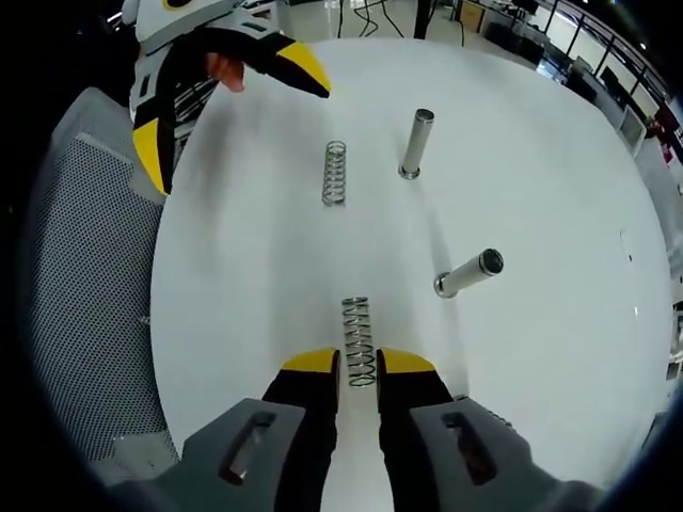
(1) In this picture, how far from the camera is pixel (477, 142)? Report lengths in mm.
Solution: 175 mm from the camera.
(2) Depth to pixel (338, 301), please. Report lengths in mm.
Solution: Its depth is about 133 mm.
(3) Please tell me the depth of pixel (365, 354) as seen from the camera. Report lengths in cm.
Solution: I'd say 12.1 cm.
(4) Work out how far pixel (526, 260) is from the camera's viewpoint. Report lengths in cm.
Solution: It's 13.6 cm away.
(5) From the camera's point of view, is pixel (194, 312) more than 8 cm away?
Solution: Yes.
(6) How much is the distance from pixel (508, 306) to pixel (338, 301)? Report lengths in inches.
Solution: Straight line: 4.6 in.
